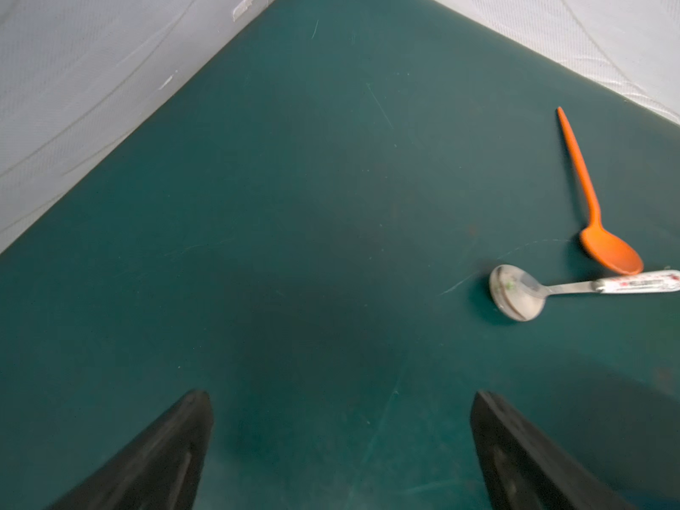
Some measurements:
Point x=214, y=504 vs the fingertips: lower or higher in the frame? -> Lower.
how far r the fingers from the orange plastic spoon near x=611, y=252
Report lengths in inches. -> Approx. 9.6 in.
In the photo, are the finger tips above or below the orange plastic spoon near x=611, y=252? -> Below.
